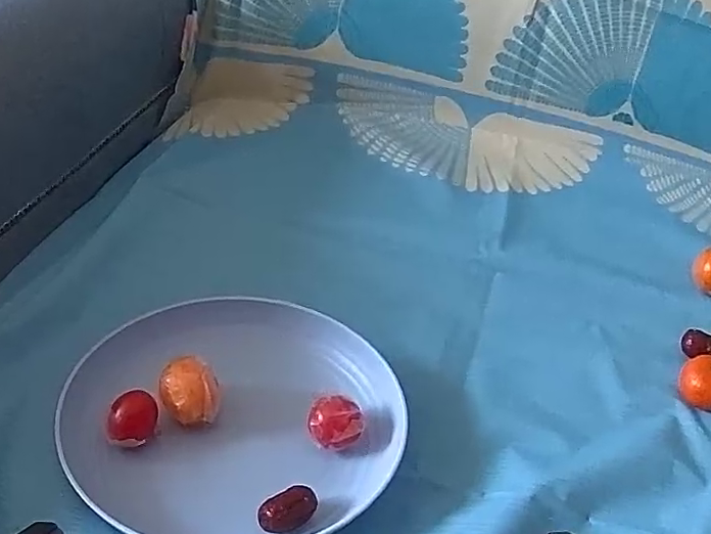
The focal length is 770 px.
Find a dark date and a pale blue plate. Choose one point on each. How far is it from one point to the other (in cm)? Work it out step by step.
Dark date: pixel (284, 513), depth ≈ 38.3 cm
Pale blue plate: pixel (187, 494), depth ≈ 40.5 cm
Difference across the image ≈ 5.3 cm
Depth difference = 40.5 − 38.3 = 2.2 cm
Total distance = √(difference across the image² + depth difference²) = √(5.3² + 2.2²) = 5.7 cm
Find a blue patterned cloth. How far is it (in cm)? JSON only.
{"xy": [511, 259], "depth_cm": 58.0}
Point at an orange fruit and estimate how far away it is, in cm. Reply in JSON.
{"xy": [704, 379], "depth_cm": 45.7}
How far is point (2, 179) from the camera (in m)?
0.522
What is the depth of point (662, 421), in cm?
45.6
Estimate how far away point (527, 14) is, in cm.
67.4
